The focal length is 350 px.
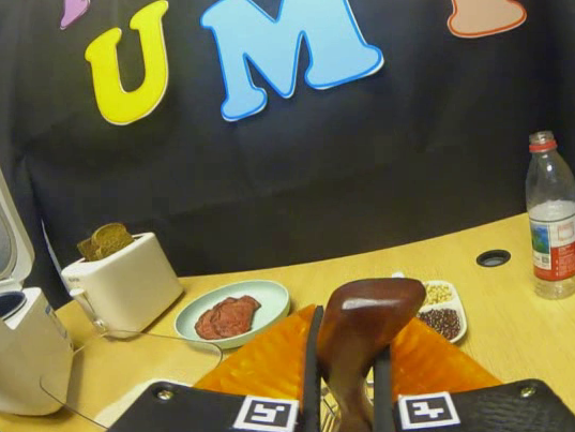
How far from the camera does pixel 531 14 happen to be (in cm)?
38.5

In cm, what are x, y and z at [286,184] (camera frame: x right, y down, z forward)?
(-0.2, -6.8, 66.7)

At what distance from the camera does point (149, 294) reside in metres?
0.618

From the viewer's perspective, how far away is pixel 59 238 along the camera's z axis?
99.6 centimetres

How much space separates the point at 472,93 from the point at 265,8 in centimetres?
43.9

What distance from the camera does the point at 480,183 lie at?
54.3 cm

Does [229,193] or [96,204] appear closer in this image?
[229,193]

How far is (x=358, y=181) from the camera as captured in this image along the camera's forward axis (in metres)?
0.615

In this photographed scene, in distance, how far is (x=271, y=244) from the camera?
0.728 metres

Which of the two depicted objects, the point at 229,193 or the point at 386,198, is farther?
the point at 229,193

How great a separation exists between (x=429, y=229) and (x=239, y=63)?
52.0cm

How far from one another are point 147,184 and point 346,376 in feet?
2.583

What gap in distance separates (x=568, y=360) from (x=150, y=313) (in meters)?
0.645

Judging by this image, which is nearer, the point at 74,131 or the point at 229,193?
the point at 229,193

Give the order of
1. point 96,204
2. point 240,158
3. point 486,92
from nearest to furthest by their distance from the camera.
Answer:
point 486,92
point 240,158
point 96,204

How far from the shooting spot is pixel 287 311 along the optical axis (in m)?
0.516

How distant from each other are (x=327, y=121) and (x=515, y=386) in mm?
580

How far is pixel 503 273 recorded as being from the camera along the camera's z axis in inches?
16.35

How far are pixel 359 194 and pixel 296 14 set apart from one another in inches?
15.91

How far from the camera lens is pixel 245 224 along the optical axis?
73.1 centimetres

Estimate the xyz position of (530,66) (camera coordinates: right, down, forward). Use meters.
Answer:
(0.414, -0.278, 0.429)

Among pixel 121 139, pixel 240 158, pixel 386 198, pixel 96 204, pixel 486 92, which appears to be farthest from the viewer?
pixel 96 204

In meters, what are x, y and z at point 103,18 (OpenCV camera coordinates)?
(-0.550, -0.576, 0.711)
